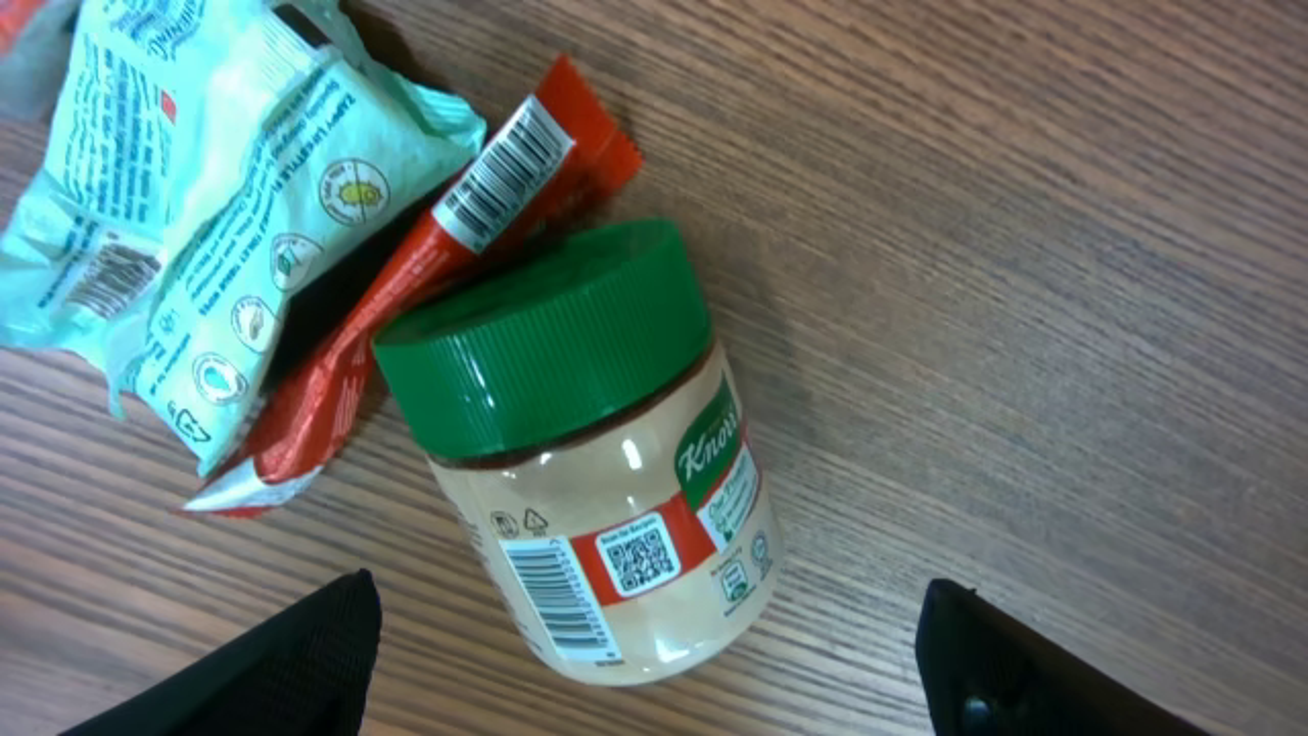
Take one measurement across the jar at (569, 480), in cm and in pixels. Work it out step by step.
Actual size ~ 5.8 cm
Endpoints: (466, 528), (737, 403)
Size in pixels = sqrt((737 - 466)**2 + (528 - 403)**2) = 298 px
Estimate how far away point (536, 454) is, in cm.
11.4
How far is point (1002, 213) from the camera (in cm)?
15.9
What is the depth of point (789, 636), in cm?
21.1
